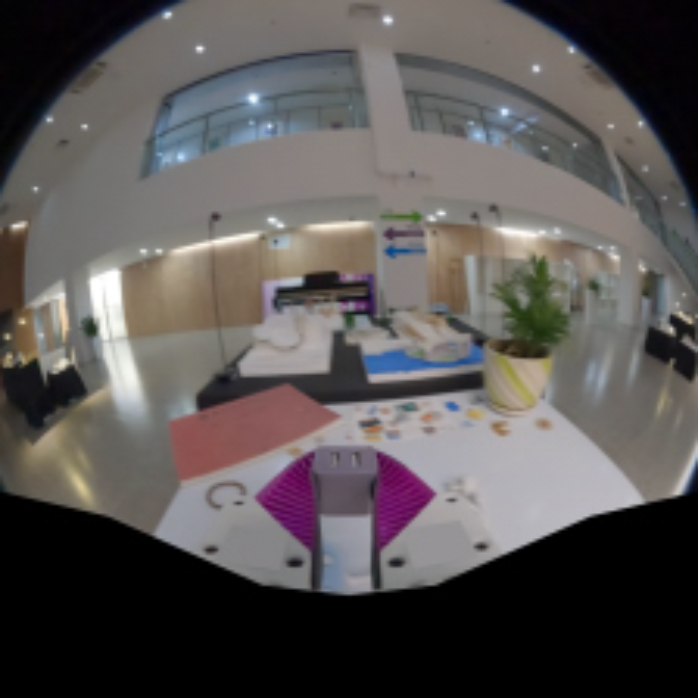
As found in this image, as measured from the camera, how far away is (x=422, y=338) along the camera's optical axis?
37.29 inches

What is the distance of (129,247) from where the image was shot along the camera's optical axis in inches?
138.47

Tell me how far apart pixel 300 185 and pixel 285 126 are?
2.19 metres

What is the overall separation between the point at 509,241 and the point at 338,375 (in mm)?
6258

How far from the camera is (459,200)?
10.954 ft

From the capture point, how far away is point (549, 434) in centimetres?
44.2

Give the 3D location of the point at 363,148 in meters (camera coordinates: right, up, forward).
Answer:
(0.185, 2.715, 2.959)

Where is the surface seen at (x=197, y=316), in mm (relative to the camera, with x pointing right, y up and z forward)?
(-3496, 732, 5577)

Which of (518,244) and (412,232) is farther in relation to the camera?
(518,244)

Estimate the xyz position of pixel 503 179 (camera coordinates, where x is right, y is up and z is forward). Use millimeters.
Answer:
(2377, 2608, 3072)

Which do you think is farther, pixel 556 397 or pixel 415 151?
pixel 415 151

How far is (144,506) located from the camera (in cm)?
103.5

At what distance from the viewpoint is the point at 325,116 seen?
146.08 inches

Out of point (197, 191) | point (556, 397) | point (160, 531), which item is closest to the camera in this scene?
point (160, 531)

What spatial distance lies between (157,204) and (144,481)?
403.1cm

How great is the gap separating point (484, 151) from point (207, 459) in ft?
15.40

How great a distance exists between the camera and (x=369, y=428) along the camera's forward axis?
0.57 meters

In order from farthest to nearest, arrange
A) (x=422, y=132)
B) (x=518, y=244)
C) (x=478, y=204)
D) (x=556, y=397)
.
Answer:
(x=518, y=244), (x=478, y=204), (x=422, y=132), (x=556, y=397)

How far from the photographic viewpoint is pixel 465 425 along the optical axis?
0.54m

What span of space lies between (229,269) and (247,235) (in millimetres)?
854

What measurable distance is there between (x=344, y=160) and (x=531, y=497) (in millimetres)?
3880

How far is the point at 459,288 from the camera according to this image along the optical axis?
5.50 m

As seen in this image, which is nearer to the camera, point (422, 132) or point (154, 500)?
point (154, 500)
